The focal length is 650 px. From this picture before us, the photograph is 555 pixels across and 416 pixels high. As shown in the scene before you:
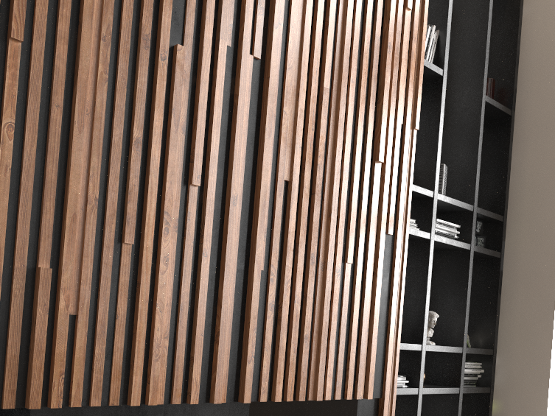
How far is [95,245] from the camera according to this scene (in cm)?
251

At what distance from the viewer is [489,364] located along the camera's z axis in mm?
4839

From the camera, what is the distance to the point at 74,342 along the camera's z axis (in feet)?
7.89

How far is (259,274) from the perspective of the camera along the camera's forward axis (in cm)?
303

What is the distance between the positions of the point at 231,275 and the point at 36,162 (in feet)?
3.24

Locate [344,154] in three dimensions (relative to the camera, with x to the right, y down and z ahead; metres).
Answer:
(0.36, -0.27, 3.55)

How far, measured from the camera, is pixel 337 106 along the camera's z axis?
11.6 ft

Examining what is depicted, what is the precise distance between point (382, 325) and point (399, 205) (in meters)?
0.72

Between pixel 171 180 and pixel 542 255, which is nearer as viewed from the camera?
pixel 171 180

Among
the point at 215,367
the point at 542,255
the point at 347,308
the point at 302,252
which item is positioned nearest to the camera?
the point at 215,367

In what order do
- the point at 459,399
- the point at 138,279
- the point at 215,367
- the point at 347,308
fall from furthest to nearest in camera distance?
the point at 459,399, the point at 347,308, the point at 215,367, the point at 138,279

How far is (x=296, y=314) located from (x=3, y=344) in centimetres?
144

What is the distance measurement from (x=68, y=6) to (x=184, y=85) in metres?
0.55

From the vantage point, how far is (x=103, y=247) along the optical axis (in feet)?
8.28

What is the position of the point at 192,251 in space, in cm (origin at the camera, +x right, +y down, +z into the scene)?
(-37, 19, 281)

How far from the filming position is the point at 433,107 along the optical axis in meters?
4.54

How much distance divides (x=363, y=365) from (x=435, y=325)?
1.40 meters

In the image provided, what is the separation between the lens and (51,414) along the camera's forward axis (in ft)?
9.05

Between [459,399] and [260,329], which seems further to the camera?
[459,399]

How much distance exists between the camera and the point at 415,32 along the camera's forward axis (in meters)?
4.05

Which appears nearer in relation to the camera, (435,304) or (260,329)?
(260,329)

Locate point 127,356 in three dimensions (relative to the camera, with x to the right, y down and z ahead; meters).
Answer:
(-0.61, 0.60, 2.56)

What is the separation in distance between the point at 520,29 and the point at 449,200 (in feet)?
5.49
